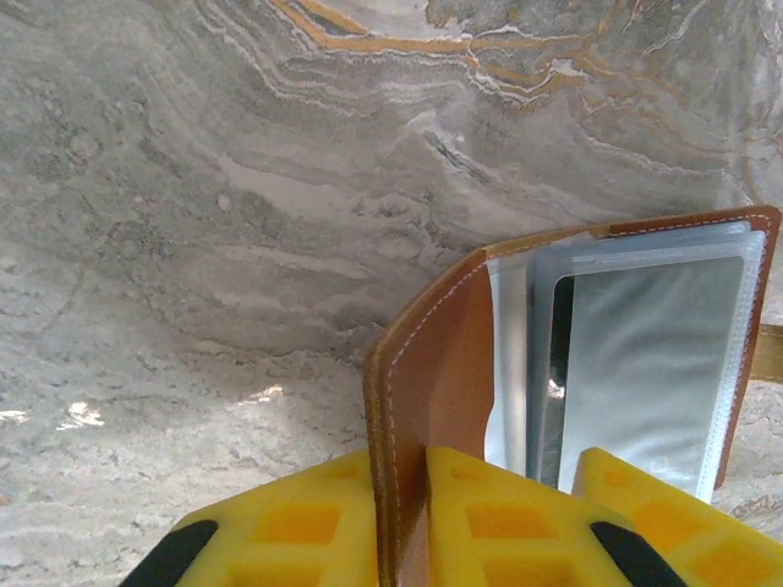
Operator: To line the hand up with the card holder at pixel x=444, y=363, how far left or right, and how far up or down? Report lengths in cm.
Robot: right: 0.9 centimeters, then up: 1.4 centimeters
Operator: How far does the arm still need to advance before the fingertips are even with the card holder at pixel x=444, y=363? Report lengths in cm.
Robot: 1.8 centimeters
